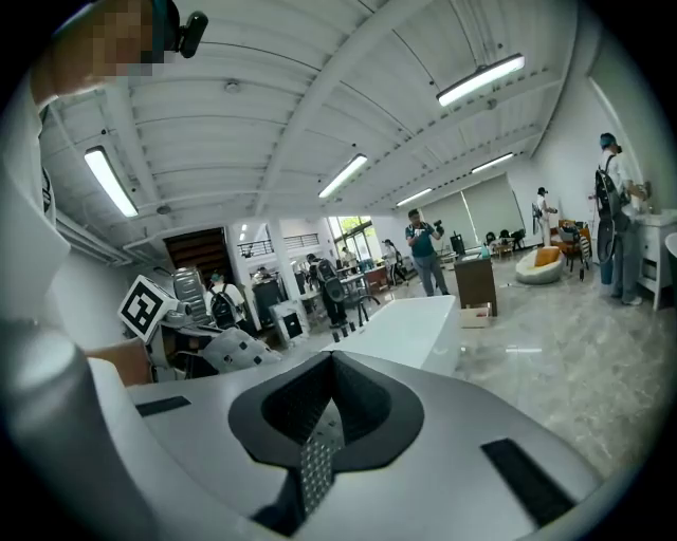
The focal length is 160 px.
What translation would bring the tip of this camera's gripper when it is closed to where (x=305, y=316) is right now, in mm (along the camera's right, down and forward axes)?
(-613, 838, 2928)

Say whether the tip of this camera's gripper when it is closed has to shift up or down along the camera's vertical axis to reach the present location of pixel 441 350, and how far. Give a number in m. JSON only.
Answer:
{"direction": "down", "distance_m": 0.474}

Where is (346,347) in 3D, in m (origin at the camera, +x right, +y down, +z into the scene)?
(0.072, 0.576, 1.140)

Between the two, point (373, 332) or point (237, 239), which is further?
point (237, 239)

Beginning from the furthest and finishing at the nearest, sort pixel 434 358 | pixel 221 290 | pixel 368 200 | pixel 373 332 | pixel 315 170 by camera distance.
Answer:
pixel 368 200 → pixel 315 170 → pixel 221 290 → pixel 373 332 → pixel 434 358

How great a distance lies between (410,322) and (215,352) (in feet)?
4.284

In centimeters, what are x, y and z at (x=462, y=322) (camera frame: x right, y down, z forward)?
(156.9, 64.6, 164.2)

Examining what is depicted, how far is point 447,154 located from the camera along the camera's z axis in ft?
8.828

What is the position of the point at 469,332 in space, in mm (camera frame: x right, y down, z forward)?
(1531, 711, 1475)

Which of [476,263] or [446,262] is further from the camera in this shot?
[446,262]

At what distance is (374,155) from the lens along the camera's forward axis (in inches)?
97.12

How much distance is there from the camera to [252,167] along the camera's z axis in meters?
1.926

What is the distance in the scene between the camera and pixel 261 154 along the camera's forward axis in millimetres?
1763

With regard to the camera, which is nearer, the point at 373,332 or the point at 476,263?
the point at 373,332

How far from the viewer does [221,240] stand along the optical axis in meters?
3.165

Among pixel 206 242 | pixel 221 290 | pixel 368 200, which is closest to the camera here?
pixel 221 290

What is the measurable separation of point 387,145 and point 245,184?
244.6 cm

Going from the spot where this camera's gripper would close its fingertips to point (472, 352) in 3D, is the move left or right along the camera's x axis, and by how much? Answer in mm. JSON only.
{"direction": "right", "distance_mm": 1318}

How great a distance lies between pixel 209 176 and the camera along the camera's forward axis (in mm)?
1713

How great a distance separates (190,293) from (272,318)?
5.350 ft

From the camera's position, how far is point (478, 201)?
3.500 m

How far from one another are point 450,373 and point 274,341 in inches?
112.96

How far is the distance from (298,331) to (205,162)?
2.991 meters

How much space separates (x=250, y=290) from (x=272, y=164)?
2377mm

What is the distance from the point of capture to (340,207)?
4303 millimetres

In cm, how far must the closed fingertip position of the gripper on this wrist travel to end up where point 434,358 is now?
100.2

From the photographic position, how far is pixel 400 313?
1.453m
